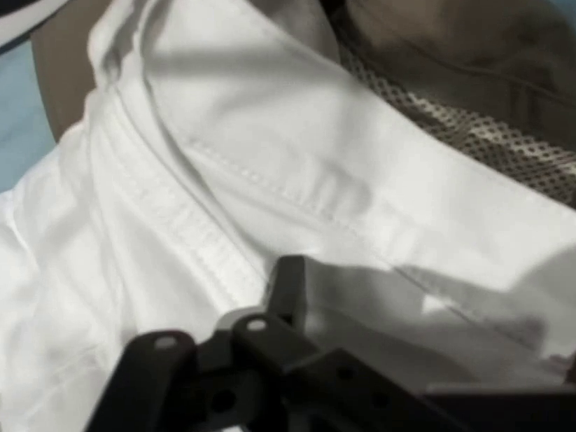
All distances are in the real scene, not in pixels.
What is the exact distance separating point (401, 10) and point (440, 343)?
10.7cm

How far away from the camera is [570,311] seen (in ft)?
0.43

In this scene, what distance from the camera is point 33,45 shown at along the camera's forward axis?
246 mm

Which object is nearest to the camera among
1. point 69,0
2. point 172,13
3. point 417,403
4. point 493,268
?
point 417,403

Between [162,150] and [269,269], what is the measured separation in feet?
0.17

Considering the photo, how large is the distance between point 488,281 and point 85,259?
0.473ft

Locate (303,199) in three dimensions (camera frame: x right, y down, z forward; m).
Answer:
(0.005, -0.005, 0.151)

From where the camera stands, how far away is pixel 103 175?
177mm

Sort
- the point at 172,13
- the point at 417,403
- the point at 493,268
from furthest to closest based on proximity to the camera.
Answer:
the point at 172,13 → the point at 493,268 → the point at 417,403

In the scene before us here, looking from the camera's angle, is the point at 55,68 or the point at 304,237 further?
the point at 55,68

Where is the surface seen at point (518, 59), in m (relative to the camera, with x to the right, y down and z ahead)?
(0.076, -0.052, 0.163)

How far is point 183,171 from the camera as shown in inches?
6.44

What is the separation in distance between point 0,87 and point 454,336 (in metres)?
0.23

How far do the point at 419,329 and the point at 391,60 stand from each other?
0.302 feet

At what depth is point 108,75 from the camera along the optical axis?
0.17 m

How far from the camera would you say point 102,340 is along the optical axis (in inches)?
7.63

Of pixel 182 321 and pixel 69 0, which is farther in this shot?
pixel 69 0

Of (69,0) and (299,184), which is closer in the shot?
(299,184)

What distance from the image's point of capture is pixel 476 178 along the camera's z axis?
140 millimetres

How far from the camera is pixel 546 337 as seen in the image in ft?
0.44

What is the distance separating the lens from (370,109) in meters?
0.15

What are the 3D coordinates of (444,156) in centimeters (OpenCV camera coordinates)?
(4.5, -1.7, 14.3)

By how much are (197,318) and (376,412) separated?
92mm
